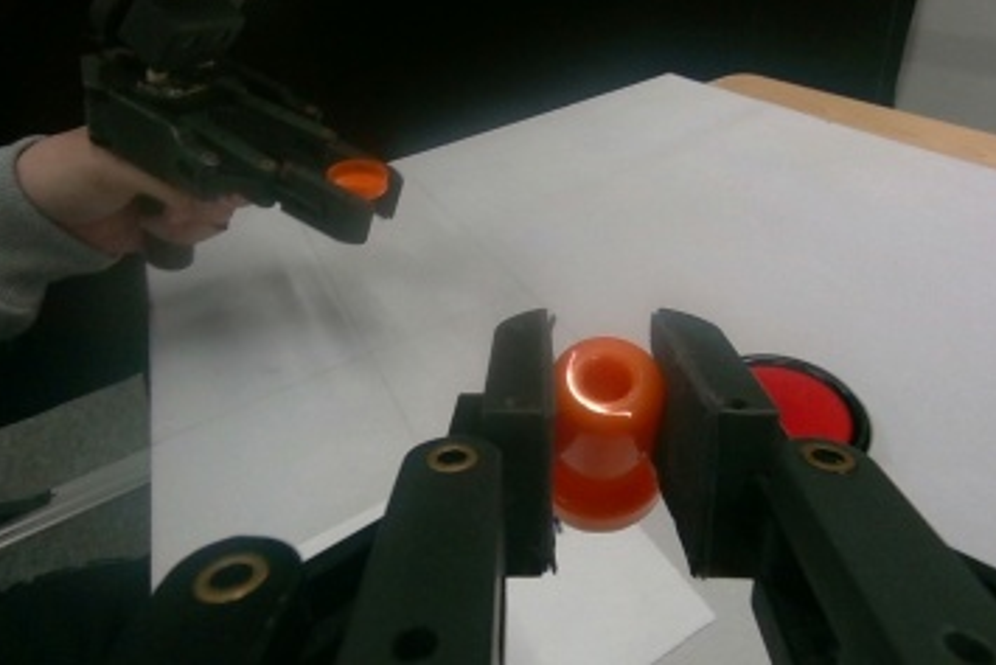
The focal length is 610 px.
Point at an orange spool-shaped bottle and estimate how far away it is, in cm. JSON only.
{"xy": [610, 385], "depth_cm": 8.6}
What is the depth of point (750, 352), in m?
0.28
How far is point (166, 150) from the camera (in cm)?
25.9
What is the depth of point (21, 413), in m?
1.13
